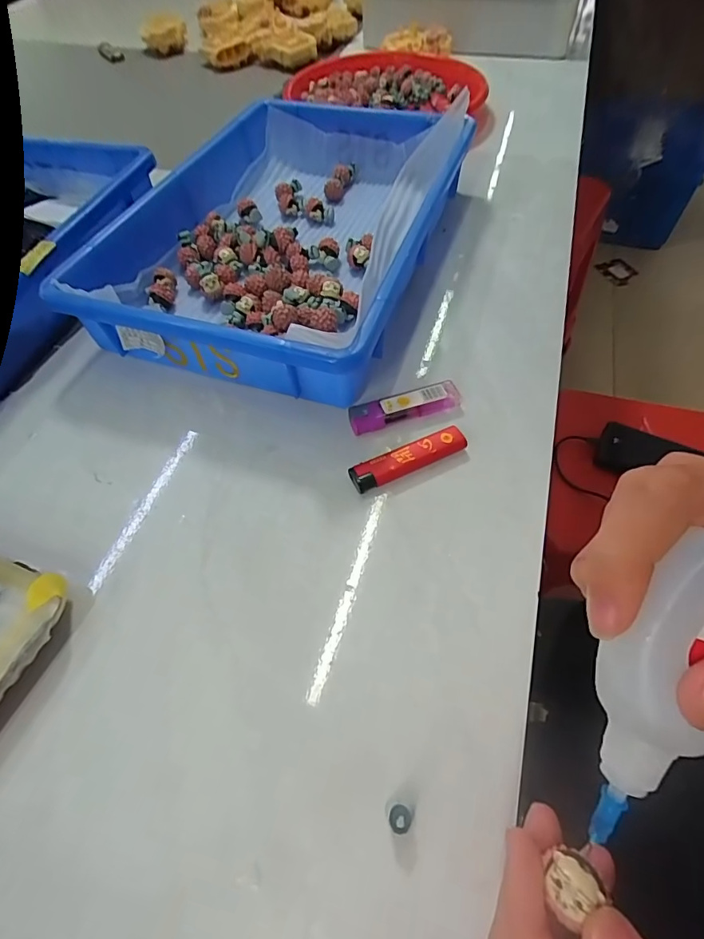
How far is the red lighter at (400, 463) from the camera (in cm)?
29.7
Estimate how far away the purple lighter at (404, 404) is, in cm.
32.2
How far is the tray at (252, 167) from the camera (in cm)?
40.8
